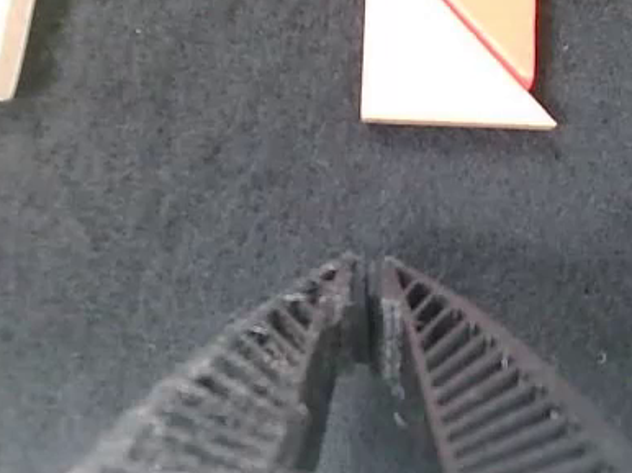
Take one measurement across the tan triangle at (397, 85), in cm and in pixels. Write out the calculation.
Actual size ~ 2.5 cm
Edges: (362, 118), (463, 25)
Apparent size = sqrt((463 - 362)**2 + (118 - 25)**2) = 137 px
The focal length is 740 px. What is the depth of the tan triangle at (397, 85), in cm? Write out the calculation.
Distance from the camera = focal length * actual size / apparent size = 740 * 2.5 / 137 = 13.5 cm
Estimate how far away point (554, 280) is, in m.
0.14
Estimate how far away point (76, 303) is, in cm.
13.3
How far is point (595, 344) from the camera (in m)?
0.14
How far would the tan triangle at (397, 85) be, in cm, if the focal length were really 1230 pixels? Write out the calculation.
Distance from the camera = focal length * actual size / apparent size = 1230 * 2.5 / 137 = 22.4 cm
